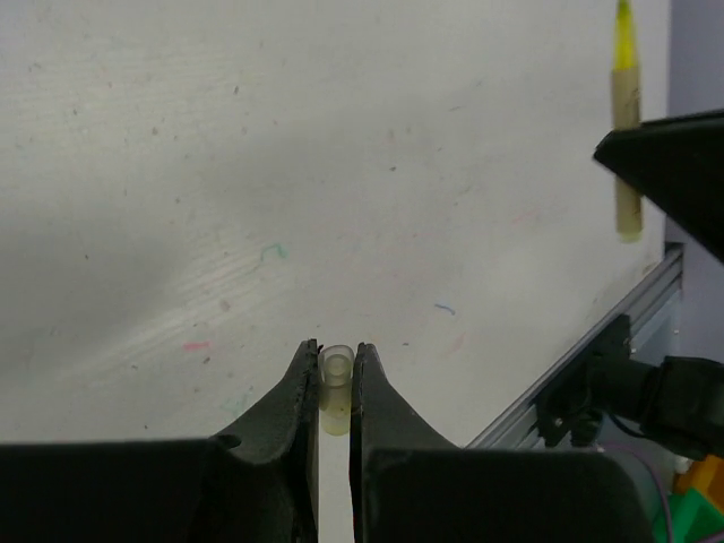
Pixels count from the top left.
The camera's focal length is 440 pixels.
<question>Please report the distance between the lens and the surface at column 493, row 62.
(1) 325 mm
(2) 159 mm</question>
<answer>1</answer>
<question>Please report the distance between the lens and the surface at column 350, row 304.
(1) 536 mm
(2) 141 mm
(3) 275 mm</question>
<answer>3</answer>
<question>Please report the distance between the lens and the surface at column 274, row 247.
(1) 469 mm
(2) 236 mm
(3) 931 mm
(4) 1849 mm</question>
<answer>2</answer>
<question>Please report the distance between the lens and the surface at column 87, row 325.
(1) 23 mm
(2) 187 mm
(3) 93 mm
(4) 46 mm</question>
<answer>2</answer>
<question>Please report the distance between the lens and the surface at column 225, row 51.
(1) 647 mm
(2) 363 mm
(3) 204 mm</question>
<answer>3</answer>
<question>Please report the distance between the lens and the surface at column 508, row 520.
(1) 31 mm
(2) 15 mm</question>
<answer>1</answer>
